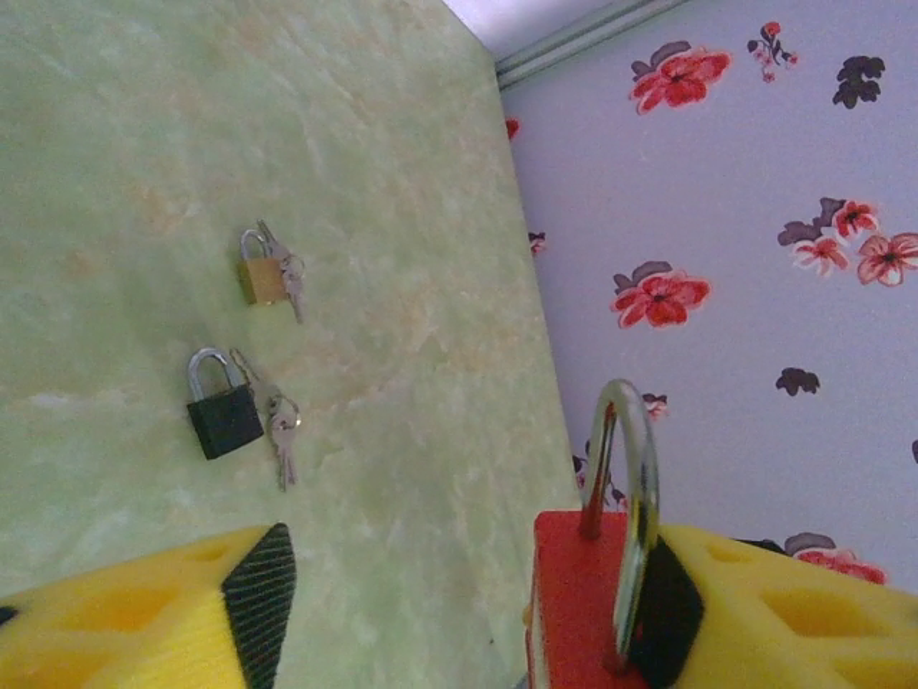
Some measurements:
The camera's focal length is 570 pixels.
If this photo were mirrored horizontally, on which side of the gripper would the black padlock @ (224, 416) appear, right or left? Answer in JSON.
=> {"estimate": "right"}
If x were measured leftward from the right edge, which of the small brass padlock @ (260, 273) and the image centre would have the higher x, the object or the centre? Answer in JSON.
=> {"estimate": "the object"}
